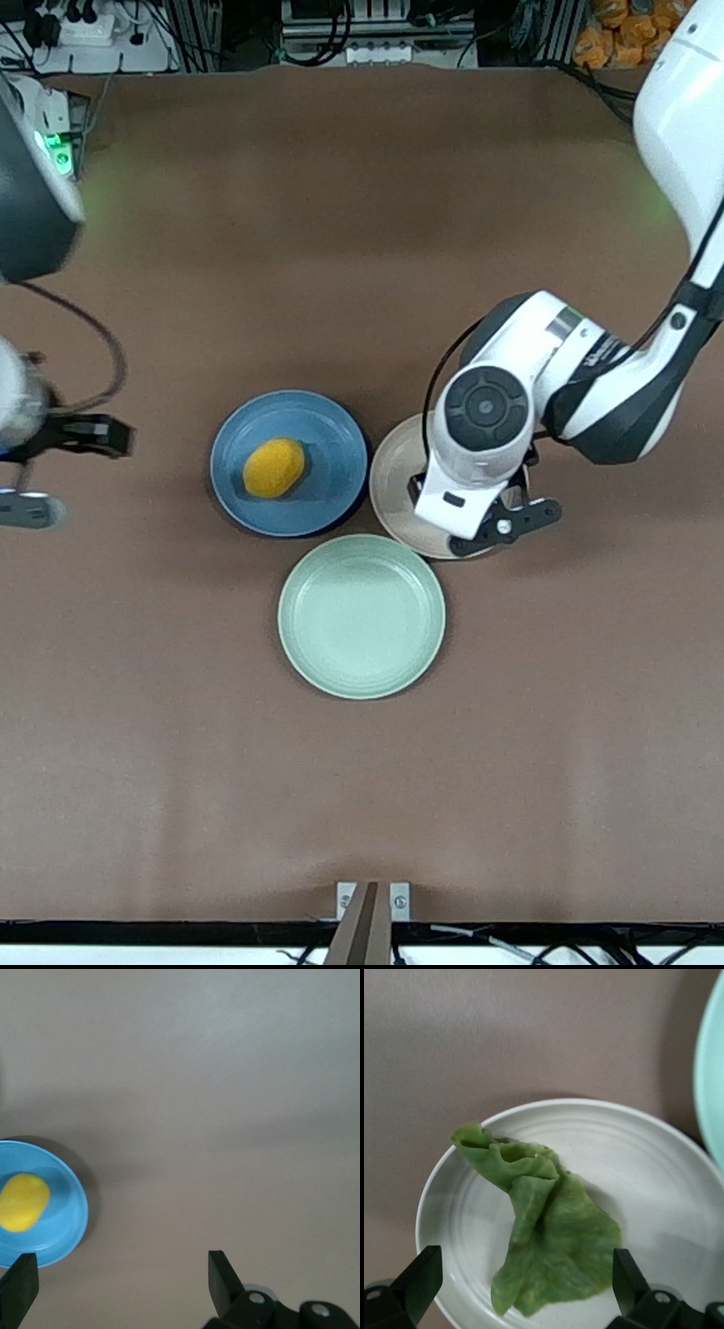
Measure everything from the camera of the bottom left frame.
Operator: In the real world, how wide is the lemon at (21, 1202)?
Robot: 5.7 cm
